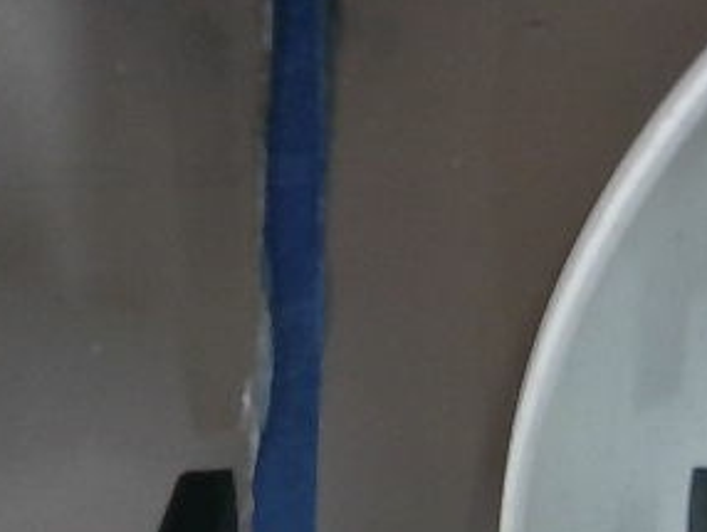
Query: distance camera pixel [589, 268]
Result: It's roughly 0.151 meters from the lens.
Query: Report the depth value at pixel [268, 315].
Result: I'd say 0.161 meters.
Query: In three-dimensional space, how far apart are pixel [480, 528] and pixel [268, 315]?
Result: About 0.054 meters, straight-line.
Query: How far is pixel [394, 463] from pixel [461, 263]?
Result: 0.034 meters or so.
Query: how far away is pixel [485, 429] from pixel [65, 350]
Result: About 0.064 meters.
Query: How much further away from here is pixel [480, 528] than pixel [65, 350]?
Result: Around 0.028 meters deeper.
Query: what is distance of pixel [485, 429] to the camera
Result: Depth: 0.178 meters.
